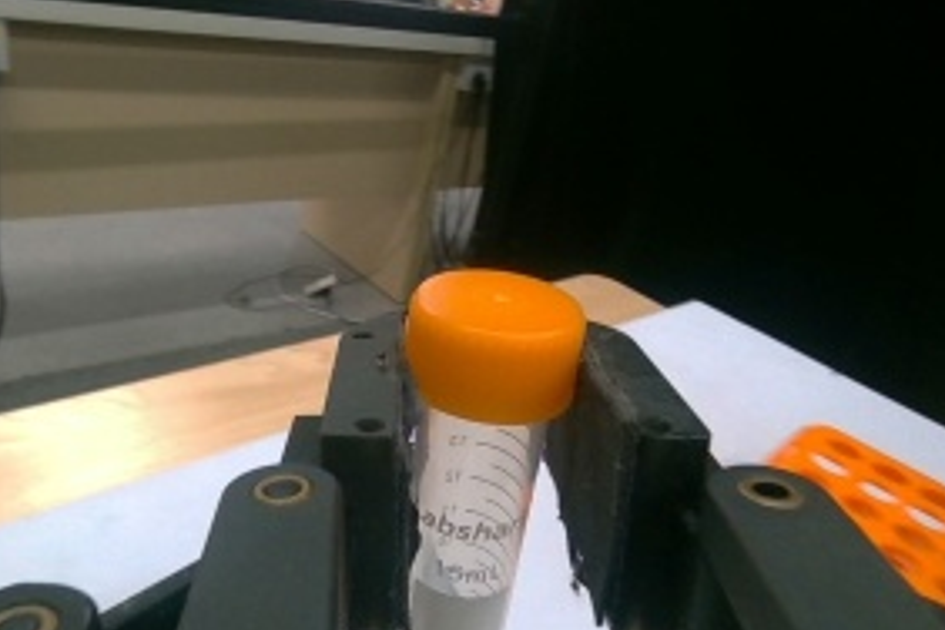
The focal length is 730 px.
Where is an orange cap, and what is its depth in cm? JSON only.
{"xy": [497, 326], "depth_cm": 9.4}
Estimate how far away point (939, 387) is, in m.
1.030
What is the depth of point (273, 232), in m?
2.378
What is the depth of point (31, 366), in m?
1.541
